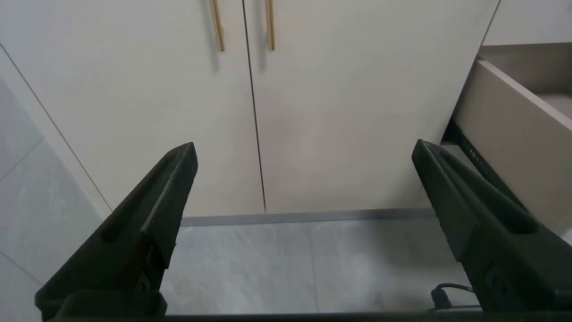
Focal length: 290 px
Prompt: What's the length of the vector from the cabinet doors at (241, 98) to point (164, 30)? Answer in inches.
Response: 6.4 in

Prompt: How far away from the viewer does the cabinet doors at (241, 98) sit? Answer in inches.
Response: 20.9 in

Prompt: Tell me the distance from the viewpoint to point (4, 210). Answer in inches.
Response: 19.6 in

Prompt: Now determine: point (492, 15) or point (537, 51), which is farther from the camera?
Response: Point (537, 51)

